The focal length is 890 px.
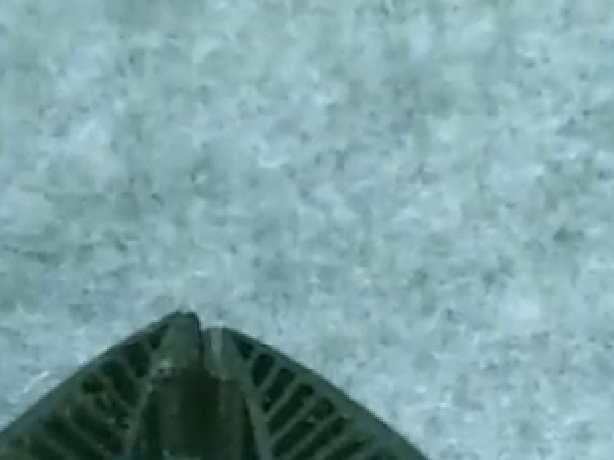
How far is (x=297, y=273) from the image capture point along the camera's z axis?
0.125m

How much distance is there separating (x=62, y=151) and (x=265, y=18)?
3.4cm

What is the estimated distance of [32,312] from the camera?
12.3cm

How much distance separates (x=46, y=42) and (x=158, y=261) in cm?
3.4

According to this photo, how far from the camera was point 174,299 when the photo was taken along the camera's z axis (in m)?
0.124

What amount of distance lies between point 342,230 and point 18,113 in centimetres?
4.8

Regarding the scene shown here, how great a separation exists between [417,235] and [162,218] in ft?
0.118

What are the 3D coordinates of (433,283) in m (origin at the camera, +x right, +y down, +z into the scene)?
(0.018, 0.007, 0.126)

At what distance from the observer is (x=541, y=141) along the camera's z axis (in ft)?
0.415

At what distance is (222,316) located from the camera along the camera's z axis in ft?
0.409

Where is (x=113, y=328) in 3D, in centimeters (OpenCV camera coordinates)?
(-2.7, 1.4, 12.4)

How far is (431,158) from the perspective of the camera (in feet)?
0.412

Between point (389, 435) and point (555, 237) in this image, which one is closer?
point (389, 435)

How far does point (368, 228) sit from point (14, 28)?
0.185 feet

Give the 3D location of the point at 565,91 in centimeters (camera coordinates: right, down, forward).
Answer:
(3.7, -2.0, 12.6)

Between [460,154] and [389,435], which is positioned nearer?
[389,435]

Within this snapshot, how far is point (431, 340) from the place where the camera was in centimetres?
12.7

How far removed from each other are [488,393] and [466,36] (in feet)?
0.166

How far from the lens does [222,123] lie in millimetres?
123

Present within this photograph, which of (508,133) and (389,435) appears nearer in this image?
(389,435)

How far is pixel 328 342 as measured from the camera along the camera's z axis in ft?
0.413
